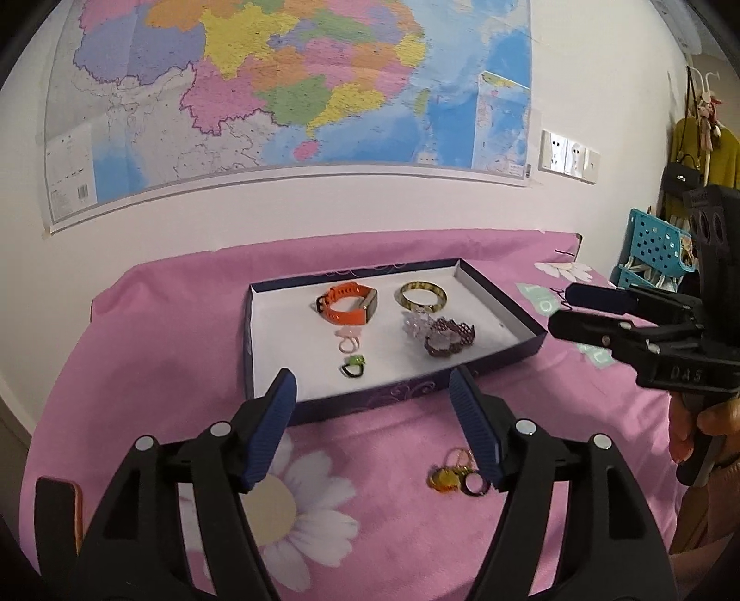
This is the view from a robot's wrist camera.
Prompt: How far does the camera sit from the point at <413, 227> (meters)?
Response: 0.470 m

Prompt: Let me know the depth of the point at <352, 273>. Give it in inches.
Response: 14.3 in

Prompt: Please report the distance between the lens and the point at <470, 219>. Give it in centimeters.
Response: 49.3 cm

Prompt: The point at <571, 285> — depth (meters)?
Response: 0.182 m

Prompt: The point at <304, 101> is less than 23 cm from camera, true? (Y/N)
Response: N

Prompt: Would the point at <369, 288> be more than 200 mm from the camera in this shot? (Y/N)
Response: Y

